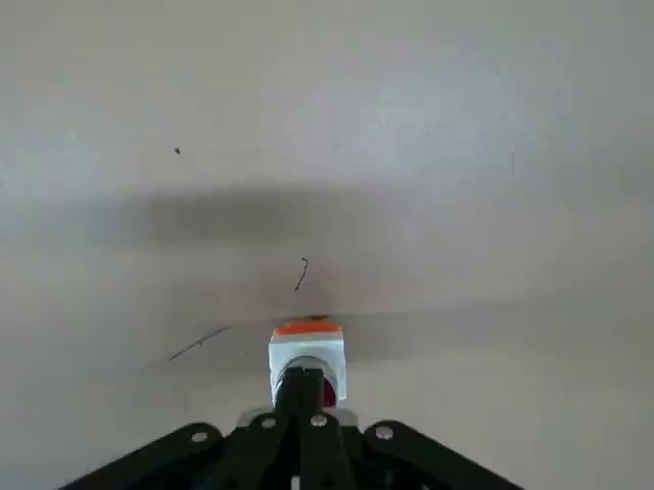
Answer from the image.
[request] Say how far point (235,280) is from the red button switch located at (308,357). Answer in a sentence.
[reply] Point (235,280) and the red button switch located at (308,357) sit about 6.8 centimeters from each other.
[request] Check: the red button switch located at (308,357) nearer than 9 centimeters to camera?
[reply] No.
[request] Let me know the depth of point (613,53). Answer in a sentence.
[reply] Judging by eye, point (613,53) is 20.9 centimeters from the camera.
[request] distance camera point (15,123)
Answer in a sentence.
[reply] Judging by eye, point (15,123) is 21.5 centimeters from the camera.
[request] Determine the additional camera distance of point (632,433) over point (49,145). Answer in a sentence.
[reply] The difference in camera distance, point (632,433) minus point (49,145), is 3.4 centimeters.
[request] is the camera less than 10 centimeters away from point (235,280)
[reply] No.
